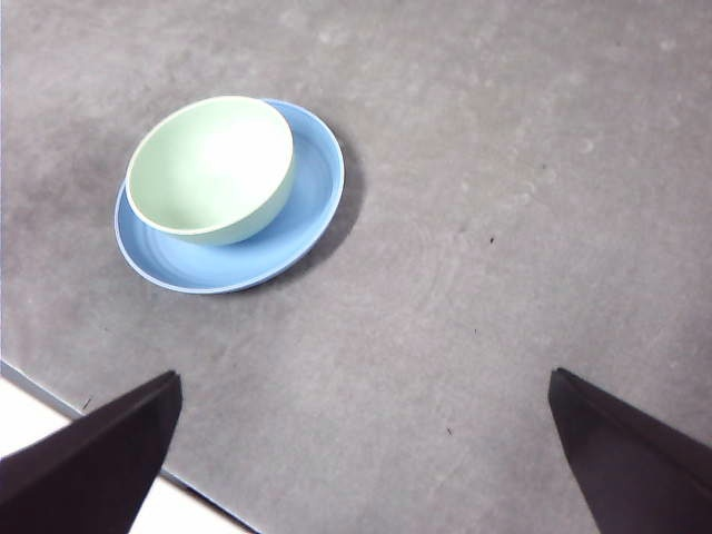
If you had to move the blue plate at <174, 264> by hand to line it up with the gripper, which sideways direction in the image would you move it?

right

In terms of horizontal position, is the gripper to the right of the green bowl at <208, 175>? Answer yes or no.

yes

